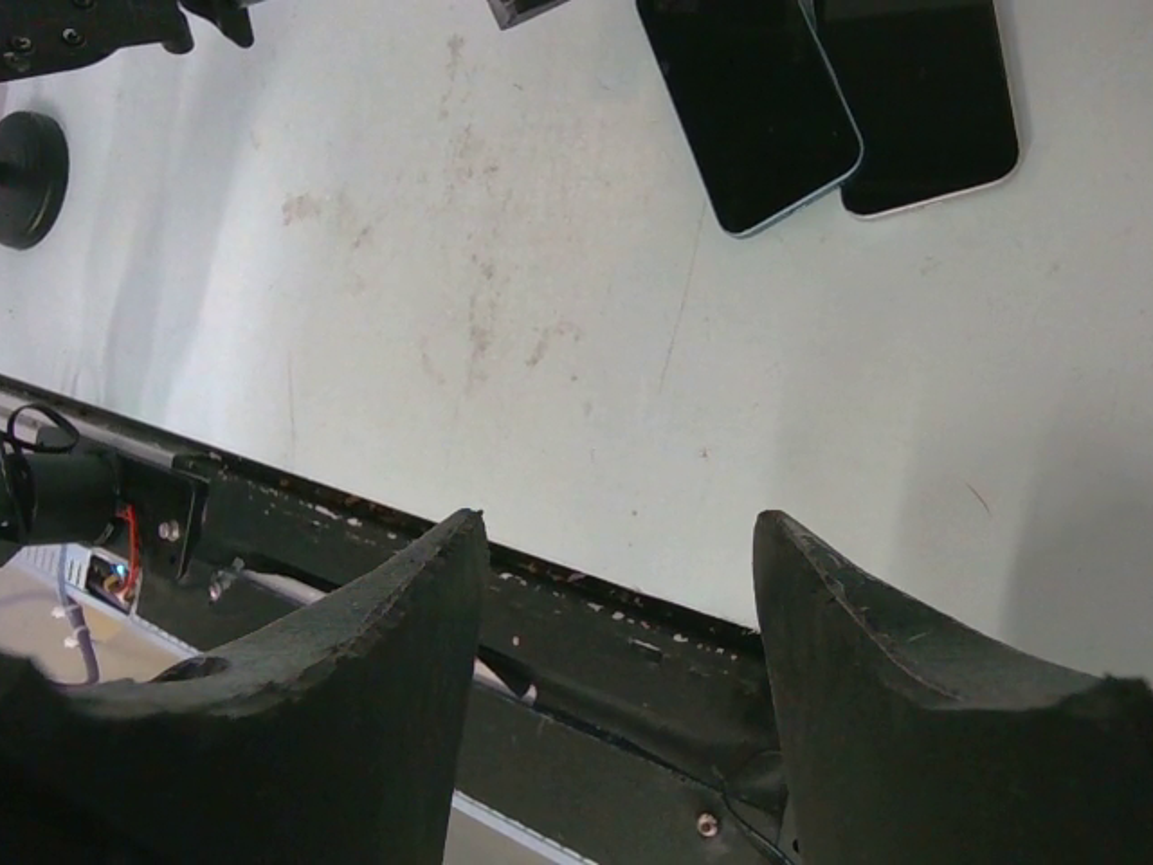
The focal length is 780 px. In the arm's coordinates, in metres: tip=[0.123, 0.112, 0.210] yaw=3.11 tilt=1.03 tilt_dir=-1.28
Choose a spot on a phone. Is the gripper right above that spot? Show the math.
Phone: pixel (764, 118)
Where the gripper would land: (845, 502)
Offset right in the image ≈ -0.030 m
Offset up in the image ≈ 0.173 m
Image right, in the arm's axes = (cos(yaw), sin(yaw)) = (cos(3.11), sin(3.11)) = (-1.000, 0.032)
Image up, in the arm's axes = (-sin(yaw), cos(yaw)) = (-0.032, -1.000)
Move = offset right × image right + offset up × image up = -0.030 × (-1.000, 0.032) + 0.173 × (-0.032, -1.000) = (0.024, -0.174) m
Target = tip + move = (0.123, 0.112) + (0.024, -0.174) = (0.147, -0.062) m
Length of the move = √(0.024² + (-0.174)²) = 0.176 m
Lined up (within 0.02 m)? 0.176 ≥ 0.02, so no
